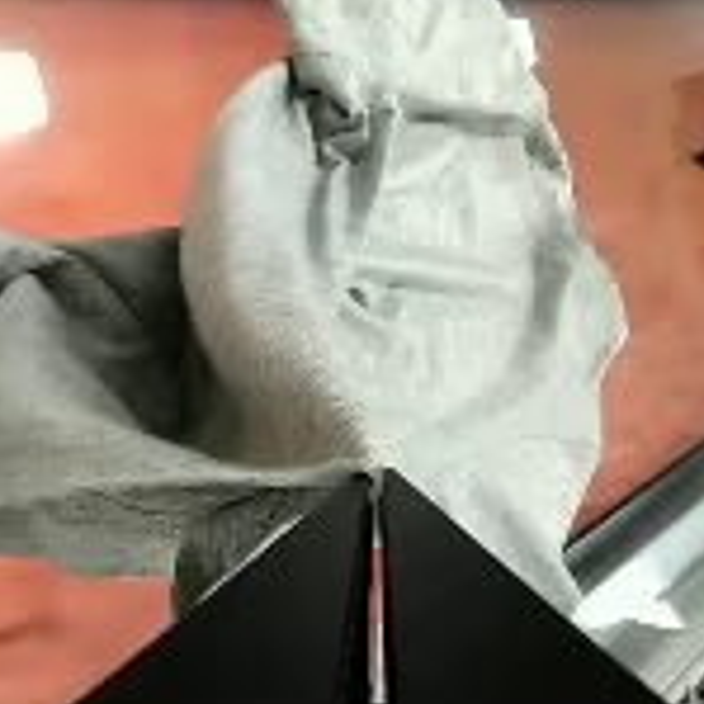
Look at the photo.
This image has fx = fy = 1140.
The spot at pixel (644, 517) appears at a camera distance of 80.3 cm.
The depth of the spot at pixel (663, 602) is 80.0 cm.
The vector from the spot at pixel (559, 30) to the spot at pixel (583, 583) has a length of 36.5 cm.
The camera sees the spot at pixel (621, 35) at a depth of 80.5 cm.
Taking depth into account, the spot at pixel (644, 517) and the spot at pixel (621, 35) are 34.4 cm apart.
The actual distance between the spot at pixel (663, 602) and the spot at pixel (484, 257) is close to 31.0 cm.
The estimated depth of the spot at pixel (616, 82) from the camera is 79.7 cm.
